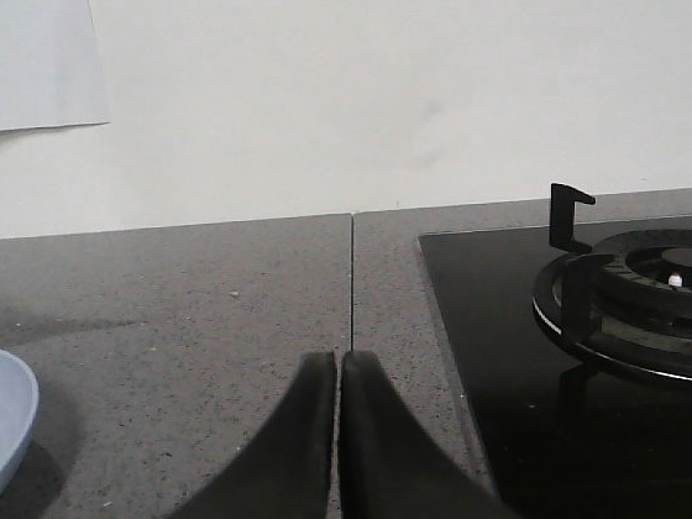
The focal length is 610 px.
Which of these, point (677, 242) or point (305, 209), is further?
point (305, 209)

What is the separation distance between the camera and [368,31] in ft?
1.860

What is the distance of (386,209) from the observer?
0.630m

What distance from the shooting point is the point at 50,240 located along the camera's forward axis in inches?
23.45

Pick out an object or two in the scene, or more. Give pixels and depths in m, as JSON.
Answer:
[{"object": "gas burner", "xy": [656, 293], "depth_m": 0.333}]

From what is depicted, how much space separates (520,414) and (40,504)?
0.695 feet

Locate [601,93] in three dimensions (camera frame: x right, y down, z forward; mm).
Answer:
(245, -160, 584)

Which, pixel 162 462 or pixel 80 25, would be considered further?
pixel 80 25

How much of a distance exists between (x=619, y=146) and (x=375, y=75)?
0.251m

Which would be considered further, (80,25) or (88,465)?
(80,25)

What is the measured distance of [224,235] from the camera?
1.888 feet

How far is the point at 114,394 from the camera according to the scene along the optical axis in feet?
1.088

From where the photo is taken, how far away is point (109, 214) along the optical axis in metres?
0.644

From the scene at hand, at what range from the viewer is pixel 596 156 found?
607 mm

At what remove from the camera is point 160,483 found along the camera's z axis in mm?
263

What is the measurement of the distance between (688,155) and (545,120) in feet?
0.482

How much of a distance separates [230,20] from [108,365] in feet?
1.165

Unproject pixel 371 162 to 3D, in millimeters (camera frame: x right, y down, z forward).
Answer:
(26, -98, 613)
